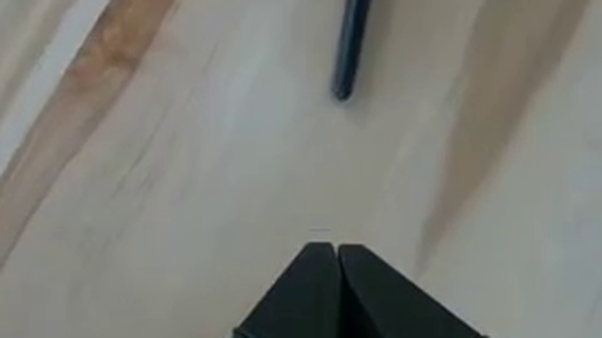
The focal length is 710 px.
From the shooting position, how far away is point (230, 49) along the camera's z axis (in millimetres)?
194

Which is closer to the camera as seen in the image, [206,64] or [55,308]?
[55,308]

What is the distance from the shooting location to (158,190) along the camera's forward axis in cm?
18.1

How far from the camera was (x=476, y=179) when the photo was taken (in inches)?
7.87

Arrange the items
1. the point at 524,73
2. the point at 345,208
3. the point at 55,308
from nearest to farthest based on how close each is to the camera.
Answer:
the point at 55,308
the point at 345,208
the point at 524,73

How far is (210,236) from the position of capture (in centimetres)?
18.2

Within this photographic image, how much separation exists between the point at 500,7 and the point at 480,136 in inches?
1.64

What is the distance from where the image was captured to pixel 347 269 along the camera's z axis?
0.315 feet

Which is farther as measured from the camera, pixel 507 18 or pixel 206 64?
pixel 507 18

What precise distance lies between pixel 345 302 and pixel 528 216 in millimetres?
128

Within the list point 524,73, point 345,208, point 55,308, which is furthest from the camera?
point 524,73

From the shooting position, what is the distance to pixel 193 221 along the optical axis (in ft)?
0.60

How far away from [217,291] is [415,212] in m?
0.06

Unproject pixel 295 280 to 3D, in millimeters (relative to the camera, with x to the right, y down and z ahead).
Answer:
(-1, 14, 91)

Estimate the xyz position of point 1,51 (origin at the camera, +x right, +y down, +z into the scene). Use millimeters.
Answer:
(-78, -31, 181)

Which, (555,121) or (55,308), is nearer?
(55,308)

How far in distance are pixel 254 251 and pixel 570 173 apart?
0.10 metres

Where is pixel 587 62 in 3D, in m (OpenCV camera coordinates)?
(0.087, -0.032, 0.216)

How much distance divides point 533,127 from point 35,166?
0.454 ft

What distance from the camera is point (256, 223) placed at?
185 mm

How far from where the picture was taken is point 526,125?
0.679 ft

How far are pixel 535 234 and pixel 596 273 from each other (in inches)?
0.82

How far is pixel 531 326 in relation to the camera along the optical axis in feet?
0.64
